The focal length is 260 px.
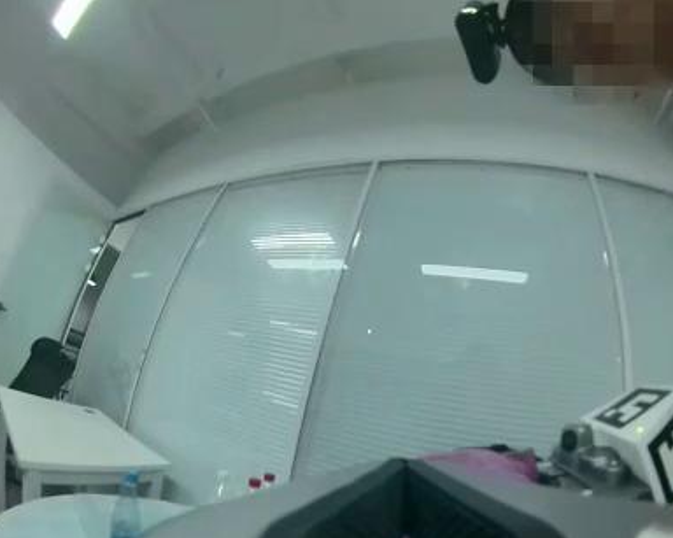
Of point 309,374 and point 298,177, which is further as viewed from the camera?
point 298,177

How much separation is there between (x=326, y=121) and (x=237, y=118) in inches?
53.55

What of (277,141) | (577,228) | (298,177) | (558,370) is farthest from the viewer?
(277,141)

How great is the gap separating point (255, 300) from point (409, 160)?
3.497ft

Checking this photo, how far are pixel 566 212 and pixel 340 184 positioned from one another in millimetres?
1140

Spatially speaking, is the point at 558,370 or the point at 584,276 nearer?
the point at 558,370

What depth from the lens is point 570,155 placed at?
1062 millimetres

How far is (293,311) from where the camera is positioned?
114.3 cm

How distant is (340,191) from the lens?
1457 millimetres

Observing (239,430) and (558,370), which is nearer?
(558,370)

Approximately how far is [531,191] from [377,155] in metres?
0.847

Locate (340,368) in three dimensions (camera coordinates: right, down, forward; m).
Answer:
(0.008, 0.362, 0.921)

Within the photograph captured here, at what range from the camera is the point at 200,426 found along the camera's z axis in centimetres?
101.8

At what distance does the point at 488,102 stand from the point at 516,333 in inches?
62.02

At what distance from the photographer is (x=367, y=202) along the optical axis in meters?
1.335

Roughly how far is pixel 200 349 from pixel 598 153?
2.342 meters

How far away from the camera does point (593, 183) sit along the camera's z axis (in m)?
0.931

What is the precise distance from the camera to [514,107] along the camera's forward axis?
4.568 feet

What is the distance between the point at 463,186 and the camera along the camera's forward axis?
1.180 m

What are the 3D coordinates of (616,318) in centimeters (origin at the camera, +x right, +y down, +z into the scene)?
(99.3, 12.1, 61.9)

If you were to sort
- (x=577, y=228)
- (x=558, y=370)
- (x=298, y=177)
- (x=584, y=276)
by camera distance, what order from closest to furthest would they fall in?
(x=558, y=370), (x=584, y=276), (x=577, y=228), (x=298, y=177)

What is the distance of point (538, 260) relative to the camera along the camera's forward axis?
85.4 centimetres

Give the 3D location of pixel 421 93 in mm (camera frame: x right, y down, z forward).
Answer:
(550, -1300, 1762)
